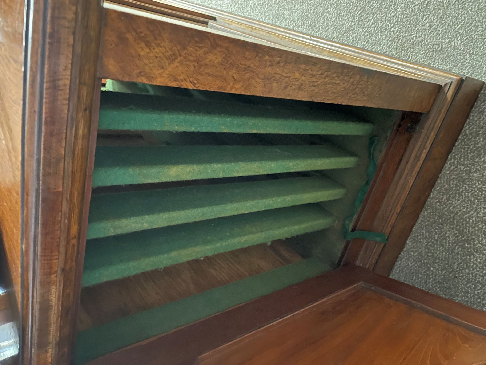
point <56, 24> or the green fabric tie located at <362, 197> farther away - The green fabric tie located at <362, 197>.
range to point <108, 167> - 53 cm.
distance between the green fabric tie located at <362, 197> and point <56, 24> - 58 cm.
point <36, 16> vs point <481, 245> closest - Point <36, 16>.
point-to-point distance point <36, 16>–point <481, 245> - 82 cm.
